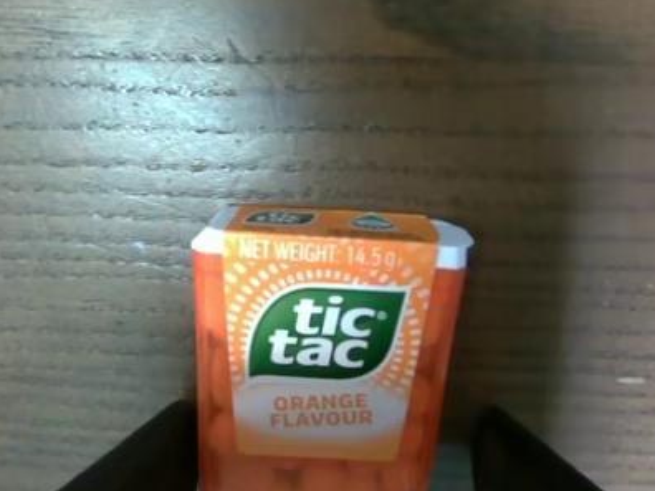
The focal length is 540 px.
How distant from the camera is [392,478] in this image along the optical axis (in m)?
0.077

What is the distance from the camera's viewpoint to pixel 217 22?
7.4 cm

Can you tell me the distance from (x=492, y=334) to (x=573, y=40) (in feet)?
0.154

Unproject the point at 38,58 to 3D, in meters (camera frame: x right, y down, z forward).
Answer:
(-0.041, -0.027, 0.075)

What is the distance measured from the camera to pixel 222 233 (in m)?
0.068

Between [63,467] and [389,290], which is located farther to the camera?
[63,467]

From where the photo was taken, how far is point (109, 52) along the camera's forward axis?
2.97 inches

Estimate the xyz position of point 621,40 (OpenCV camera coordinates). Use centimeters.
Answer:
(4.2, -3.0, 7.7)

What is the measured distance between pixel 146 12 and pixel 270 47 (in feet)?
0.058

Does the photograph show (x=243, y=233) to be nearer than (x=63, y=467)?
Yes

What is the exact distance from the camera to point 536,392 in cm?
9.3

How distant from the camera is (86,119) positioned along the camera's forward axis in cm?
7.8

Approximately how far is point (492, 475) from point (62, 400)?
0.070m

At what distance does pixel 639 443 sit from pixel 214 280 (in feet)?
0.269

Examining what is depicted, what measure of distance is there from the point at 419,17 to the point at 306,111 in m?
0.021

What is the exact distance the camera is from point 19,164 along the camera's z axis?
0.079 metres

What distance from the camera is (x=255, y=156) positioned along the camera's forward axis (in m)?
0.080

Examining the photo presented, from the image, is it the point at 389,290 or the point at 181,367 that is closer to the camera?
the point at 389,290

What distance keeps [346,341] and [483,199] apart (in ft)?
0.104

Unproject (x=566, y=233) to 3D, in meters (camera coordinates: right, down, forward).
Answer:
(0.038, -0.002, 0.085)

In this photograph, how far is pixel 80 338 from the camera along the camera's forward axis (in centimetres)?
8.8
